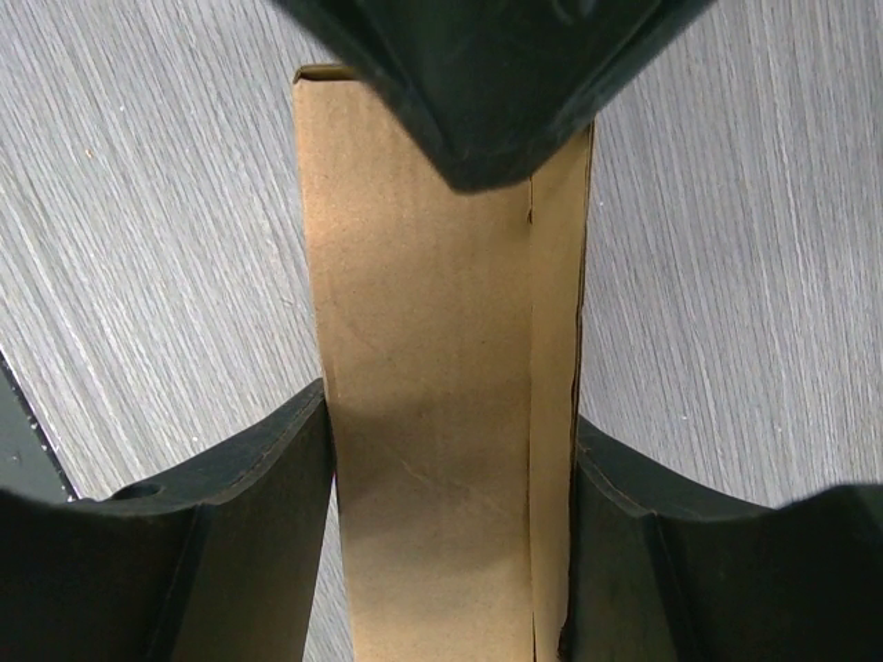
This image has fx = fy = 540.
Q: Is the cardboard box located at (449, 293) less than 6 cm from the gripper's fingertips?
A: yes
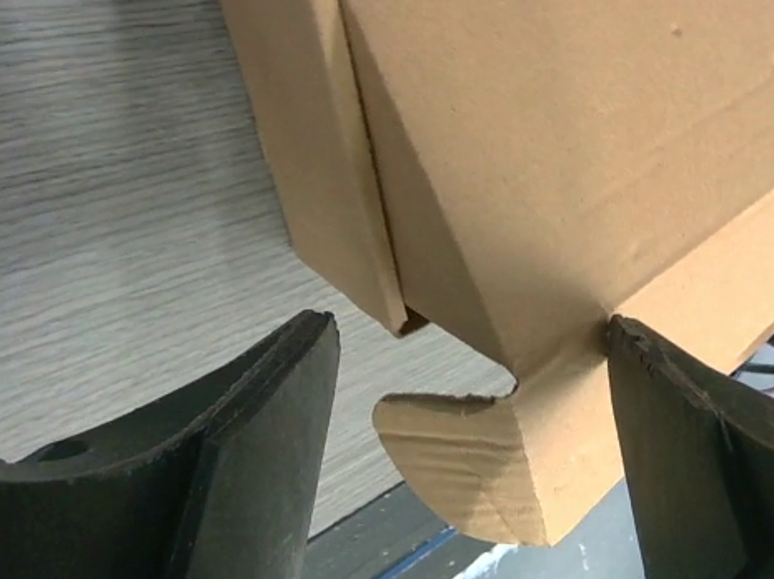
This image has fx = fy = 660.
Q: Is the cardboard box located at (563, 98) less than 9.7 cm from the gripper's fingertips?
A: yes
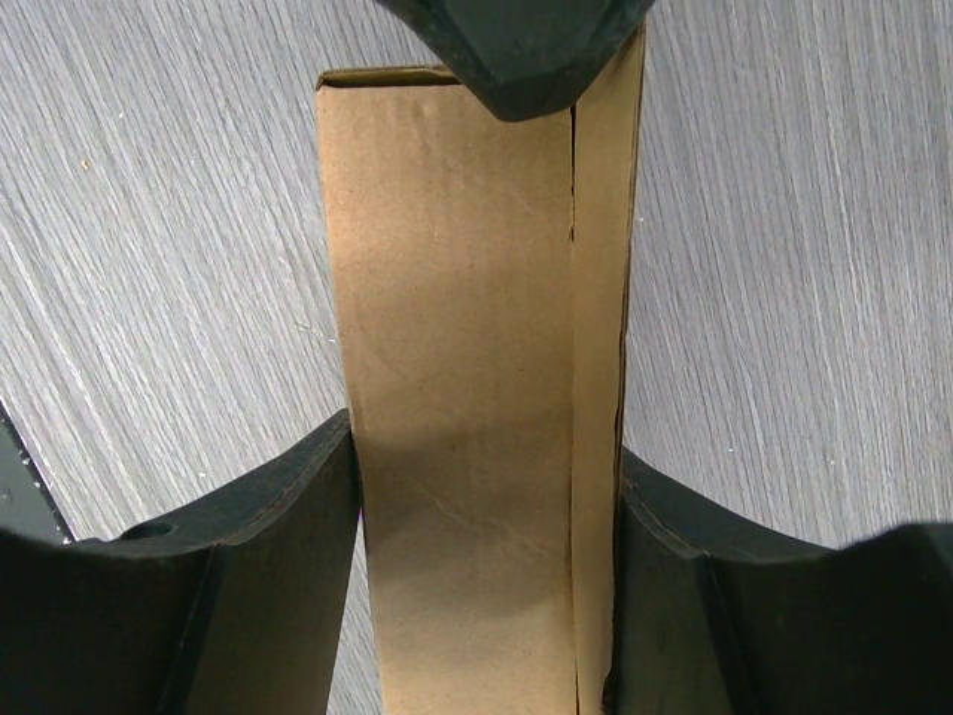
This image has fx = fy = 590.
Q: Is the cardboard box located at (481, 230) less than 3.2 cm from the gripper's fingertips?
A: no
